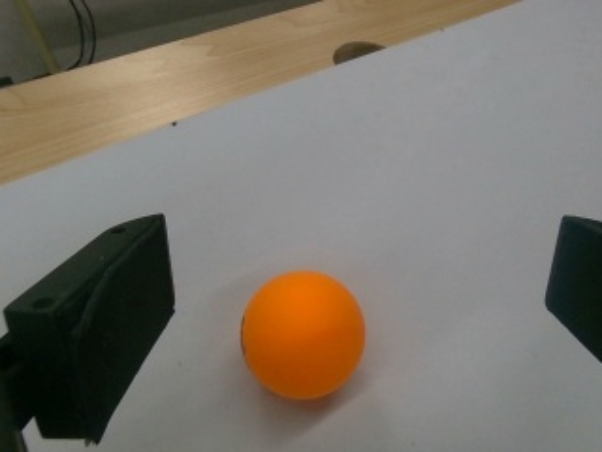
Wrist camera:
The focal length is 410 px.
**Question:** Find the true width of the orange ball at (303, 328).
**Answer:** approximately 1.5 in

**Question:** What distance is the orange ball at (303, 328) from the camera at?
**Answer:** approximately 4.8 in

